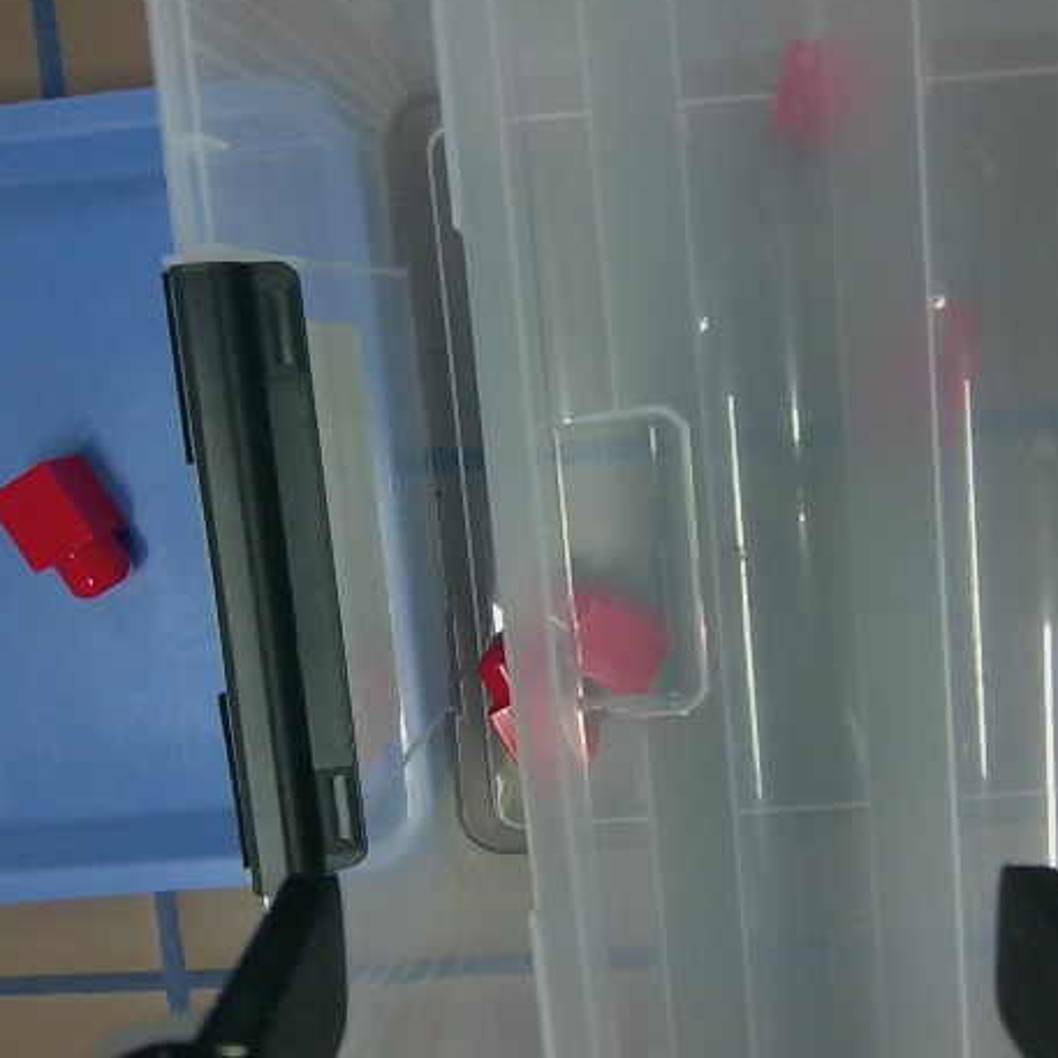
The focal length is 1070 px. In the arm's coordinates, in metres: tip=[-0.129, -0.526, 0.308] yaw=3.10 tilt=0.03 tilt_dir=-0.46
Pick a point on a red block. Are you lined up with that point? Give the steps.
Red block: at (56, 512)
Where the gripper would land: (634, 568)
Gap right in the image ~ -0.236 m
Gap up in the image ~ 0.030 m
Image right, in the arm's axes = (cos(yaw), sin(yaw)) = (cos(3.10), sin(3.10)) = (-0.999, 0.042)
Image up, in the arm's axes = (-sin(yaw), cos(yaw)) = (-0.042, -0.999)
Move = gap right * image right + gap up * image up = -0.236 * (-0.999, 0.042) + 0.030 * (-0.042, -0.999) = (0.235, -0.040) m
Target = tip + move = (-0.129, -0.526) + (0.235, -0.040) = (0.106, -0.566) m
Distance to move = sqrt(0.235**2 + (-0.040)**2) = 0.238 m
Lined up (within 0.02 m)? 0.238 >= 0.02, so no
